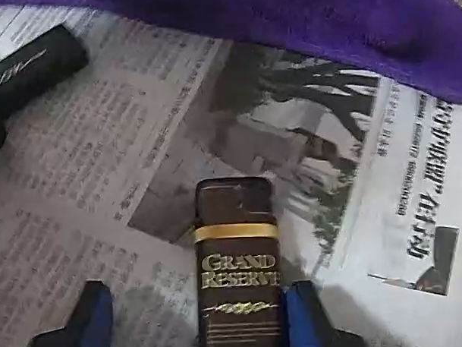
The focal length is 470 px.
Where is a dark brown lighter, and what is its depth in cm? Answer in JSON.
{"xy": [241, 324], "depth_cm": 11.0}
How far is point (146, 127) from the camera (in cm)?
15.6
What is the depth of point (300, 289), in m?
0.109
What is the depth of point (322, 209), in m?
0.135
